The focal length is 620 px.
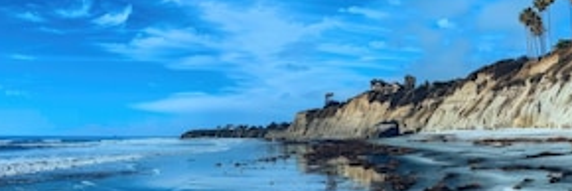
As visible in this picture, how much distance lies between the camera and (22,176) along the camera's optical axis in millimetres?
25359

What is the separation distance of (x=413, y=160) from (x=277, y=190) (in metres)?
13.8

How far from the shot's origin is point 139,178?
83.7 ft

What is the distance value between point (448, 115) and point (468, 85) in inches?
169

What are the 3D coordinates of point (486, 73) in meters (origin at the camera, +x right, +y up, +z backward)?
(23.22, 2.51, -77.71)

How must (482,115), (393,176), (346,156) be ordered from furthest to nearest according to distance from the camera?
(482,115), (346,156), (393,176)

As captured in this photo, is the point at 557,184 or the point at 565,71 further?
the point at 565,71

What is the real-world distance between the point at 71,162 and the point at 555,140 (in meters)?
28.0

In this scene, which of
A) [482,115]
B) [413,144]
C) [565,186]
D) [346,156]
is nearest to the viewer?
[565,186]

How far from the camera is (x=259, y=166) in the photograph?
34114 mm

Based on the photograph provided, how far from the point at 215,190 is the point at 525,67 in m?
56.8

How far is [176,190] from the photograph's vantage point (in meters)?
20.5

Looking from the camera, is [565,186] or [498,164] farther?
[498,164]

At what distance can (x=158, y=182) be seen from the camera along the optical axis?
931 inches

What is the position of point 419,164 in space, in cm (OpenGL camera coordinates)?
(589, -315, -2922)

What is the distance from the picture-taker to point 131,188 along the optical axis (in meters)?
21.2

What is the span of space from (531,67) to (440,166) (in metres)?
45.4

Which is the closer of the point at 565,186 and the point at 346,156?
the point at 565,186

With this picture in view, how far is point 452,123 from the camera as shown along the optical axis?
254 feet

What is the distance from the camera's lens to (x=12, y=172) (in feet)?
90.2

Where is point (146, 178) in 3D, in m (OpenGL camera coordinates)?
(-5.92, -3.51, -25.63)

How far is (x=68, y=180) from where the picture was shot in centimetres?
2377

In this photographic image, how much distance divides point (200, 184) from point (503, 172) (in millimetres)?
10441
